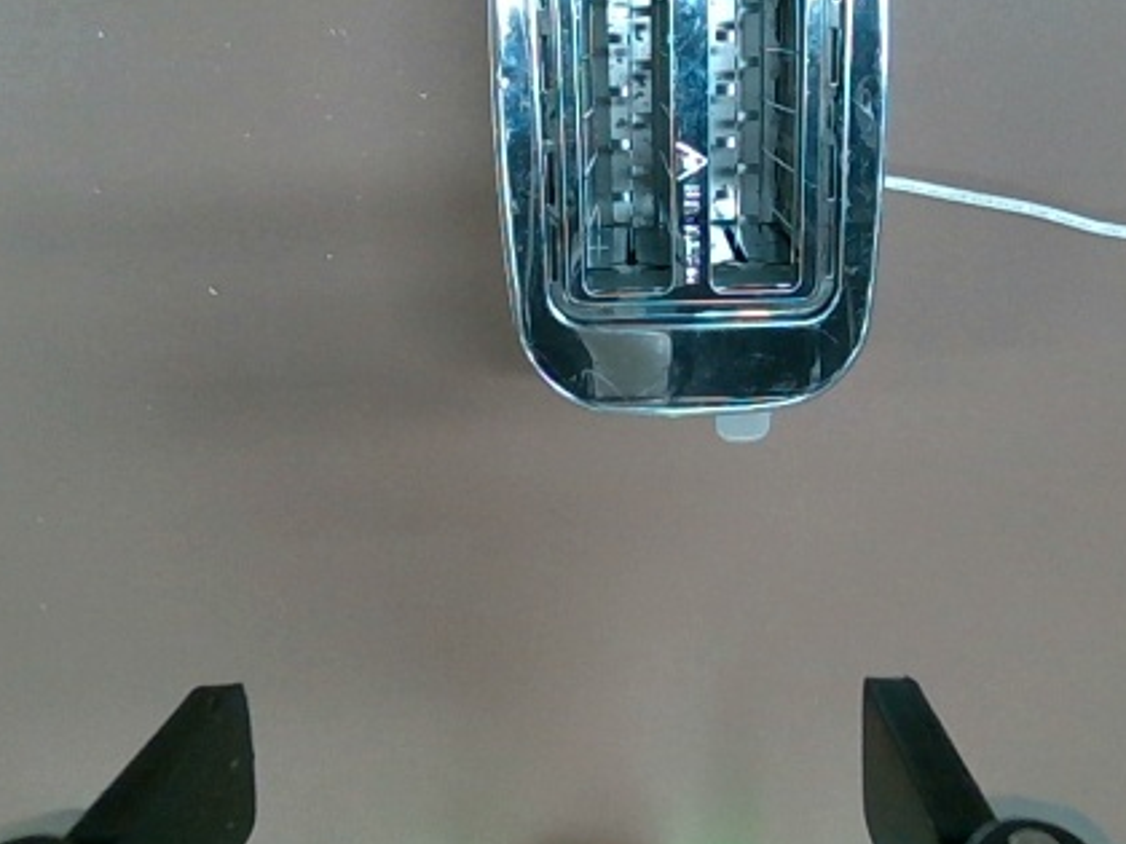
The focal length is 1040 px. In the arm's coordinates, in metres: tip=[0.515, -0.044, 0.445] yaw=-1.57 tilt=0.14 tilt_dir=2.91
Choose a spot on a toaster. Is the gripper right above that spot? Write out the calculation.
Toaster: pixel (690, 129)
Going straight down, the gripper lands at: (613, 302)
Gap right in the picture: about 0.031 m
Gap up in the picture: about 0.069 m
Picture right, in the arm's axes = (cos(yaw), sin(yaw)) = (cos(-1.57), sin(-1.57)) = (0.001, -1.000)
Picture up, in the arm's axes = (-sin(yaw), cos(yaw)) = (1.000, 0.001)
Move = gap right * picture right + gap up * picture up = 0.031 * (0.001, -1.000) + 0.069 * (1.000, 0.001) = (0.069, -0.031) m
New position = tip + move = (0.515, -0.044) + (0.069, -0.031) = (0.584, -0.075) m
Length of the move = sqrt(0.069^2 + (-0.031)^2) = 0.076 m
Lined up (within 0.02 m)? 0.076 >= 0.02, so no
